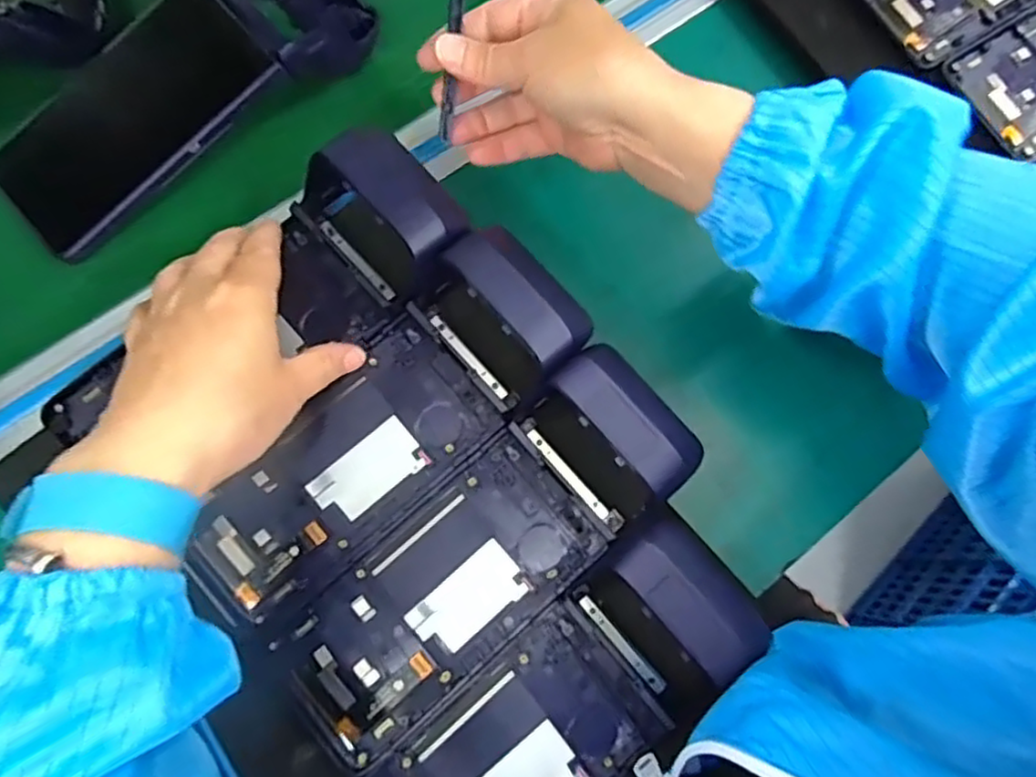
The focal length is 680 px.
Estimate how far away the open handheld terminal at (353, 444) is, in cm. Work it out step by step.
Opposite edges: (206, 588), (492, 328)
Actual size ≈ 18.7 cm
Apparent size = √((492 - 206)² + (588 - 328)²) = 387 px
Depth = focal length × actual size / apparent size = 680 × 18.7 / 387 = 32.9 cm
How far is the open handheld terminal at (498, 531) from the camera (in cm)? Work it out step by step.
Opposite edges: (311, 718), (657, 397)
Actual size ≈ 22.3 cm
Apparent size = √((657 - 311)² + (718 - 397)²) = 472 px
Depth = focal length × actual size / apparent size = 680 × 22.3 / 472 = 32.1 cm
